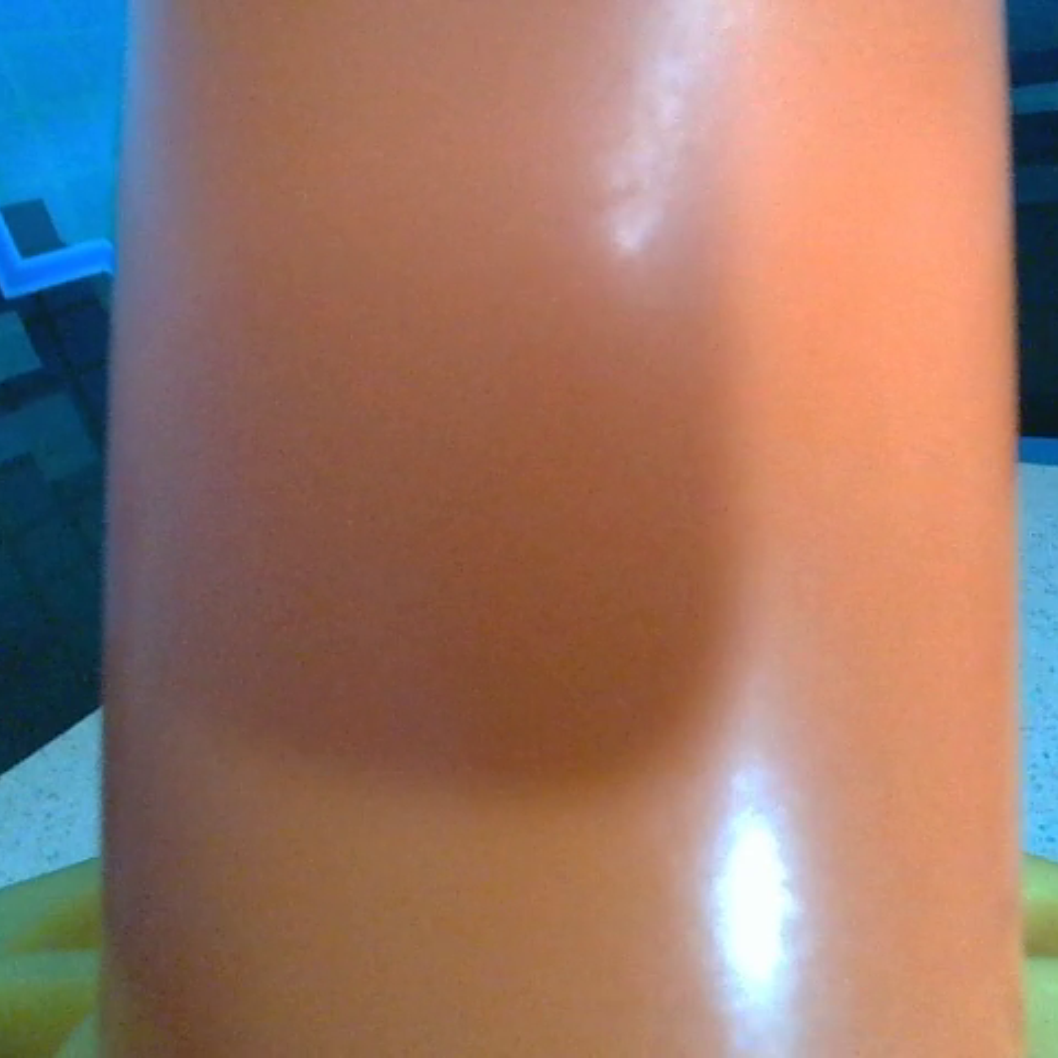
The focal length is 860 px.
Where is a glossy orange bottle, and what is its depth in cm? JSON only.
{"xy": [563, 699], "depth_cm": 4.4}
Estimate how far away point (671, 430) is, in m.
0.044
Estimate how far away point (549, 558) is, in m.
0.044
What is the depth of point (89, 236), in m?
0.506
